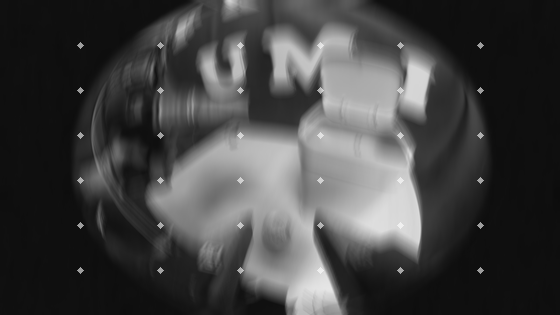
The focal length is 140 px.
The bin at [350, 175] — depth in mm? The bin at [350, 175] appears at a camera distance of 187 mm.
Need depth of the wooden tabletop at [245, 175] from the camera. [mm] The distance from the camera to the wooden tabletop at [245, 175] is 519 mm.
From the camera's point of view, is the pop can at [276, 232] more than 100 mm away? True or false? True.
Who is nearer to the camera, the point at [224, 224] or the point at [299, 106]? Looking at the point at [224, 224] and the point at [299, 106], what sits nearer the lens is the point at [224, 224].
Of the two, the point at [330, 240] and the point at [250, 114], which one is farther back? Of the point at [330, 240] and the point at [250, 114], the one farther from the camera is the point at [250, 114].
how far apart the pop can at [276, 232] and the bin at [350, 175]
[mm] The 3D distance between the pop can at [276, 232] and the bin at [350, 175] comes to 164 mm.
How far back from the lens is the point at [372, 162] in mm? The distance between the camera and the point at [372, 162] comes out to 157 mm.
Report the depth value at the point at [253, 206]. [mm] The estimated depth of the point at [253, 206] from the camera is 396 mm.
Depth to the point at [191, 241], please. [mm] From the lens, the point at [191, 241] is about 283 mm away.
